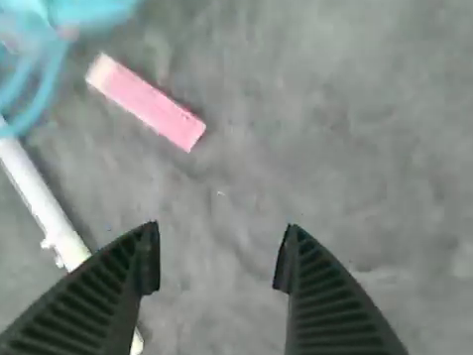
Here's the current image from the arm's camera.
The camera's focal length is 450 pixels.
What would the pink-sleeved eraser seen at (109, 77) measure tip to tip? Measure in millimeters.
60mm
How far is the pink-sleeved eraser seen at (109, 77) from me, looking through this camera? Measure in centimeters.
21.0cm
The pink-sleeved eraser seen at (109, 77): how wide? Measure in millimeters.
16mm
